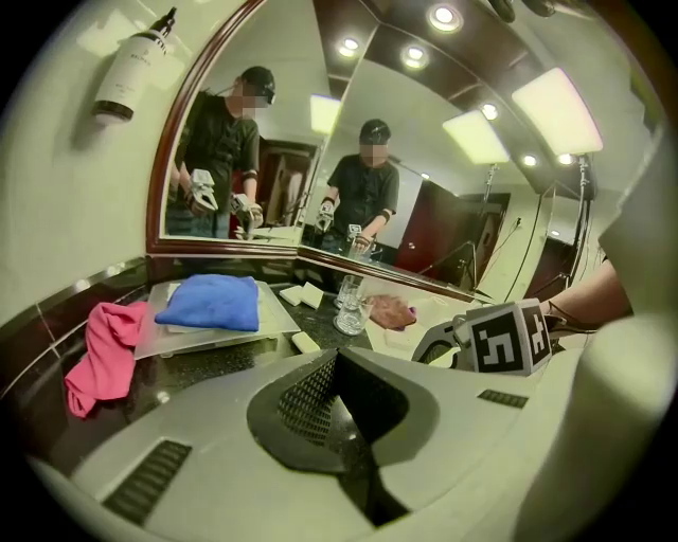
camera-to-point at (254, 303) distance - 268 millimetres
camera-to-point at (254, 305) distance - 263 millimetres
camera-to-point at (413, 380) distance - 61 millimetres
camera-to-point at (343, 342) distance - 343 millimetres
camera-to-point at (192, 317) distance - 181 millimetres
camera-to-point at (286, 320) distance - 302 millimetres
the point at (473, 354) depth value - 133 millimetres
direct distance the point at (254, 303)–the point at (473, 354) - 329 millimetres
